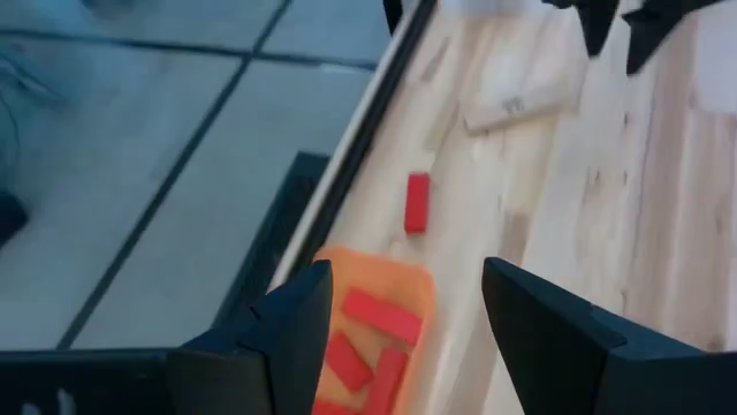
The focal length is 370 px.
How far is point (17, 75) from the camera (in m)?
2.286
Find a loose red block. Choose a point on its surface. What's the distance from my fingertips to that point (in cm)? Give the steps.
Where the fingertips would meet: pixel (406, 276), depth ≈ 11.0 cm
Loose red block: pixel (417, 201), depth ≈ 44.6 cm
Ahead = object depth − fingertip depth = 44.6 − 11.0 = 33.6 cm
Right of the fingertips ≈ 4.4 cm
Down from the fingertips ≈ -3.1 cm
Total distance = √(ahead² + right² + down²) = √(33.6² + 4.4² + (-3.1)²) = 34.0 cm
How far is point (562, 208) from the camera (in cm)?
41.2
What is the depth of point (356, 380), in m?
0.376
